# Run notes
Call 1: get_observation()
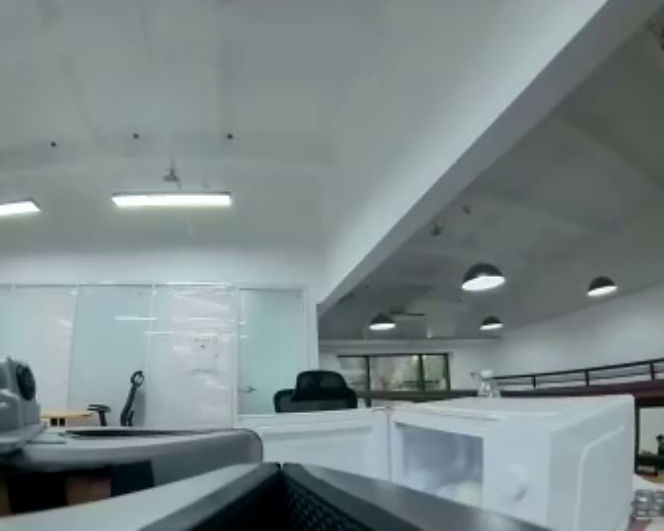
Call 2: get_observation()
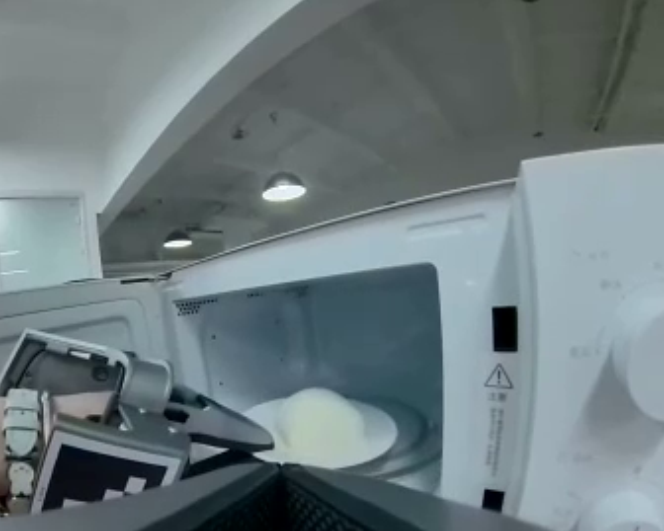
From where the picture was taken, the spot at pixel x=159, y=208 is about 442 centimeters away.
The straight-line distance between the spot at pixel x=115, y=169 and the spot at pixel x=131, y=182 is 30 centimeters.
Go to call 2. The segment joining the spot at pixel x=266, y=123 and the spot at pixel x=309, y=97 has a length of 57 centimeters.
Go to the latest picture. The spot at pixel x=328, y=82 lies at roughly 296 centimeters from the camera.
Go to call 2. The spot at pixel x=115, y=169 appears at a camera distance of 234 centimeters.
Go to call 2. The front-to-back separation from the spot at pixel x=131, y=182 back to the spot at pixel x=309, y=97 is 88 centimeters.
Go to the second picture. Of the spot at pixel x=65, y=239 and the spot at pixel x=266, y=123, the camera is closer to the spot at pixel x=65, y=239.
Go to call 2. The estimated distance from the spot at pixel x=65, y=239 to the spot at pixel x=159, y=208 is 219 centimeters.
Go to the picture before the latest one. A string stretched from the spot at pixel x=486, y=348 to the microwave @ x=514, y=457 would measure 617 centimeters.
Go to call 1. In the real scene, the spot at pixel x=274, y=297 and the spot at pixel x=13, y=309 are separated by 367 centimeters, point to point.
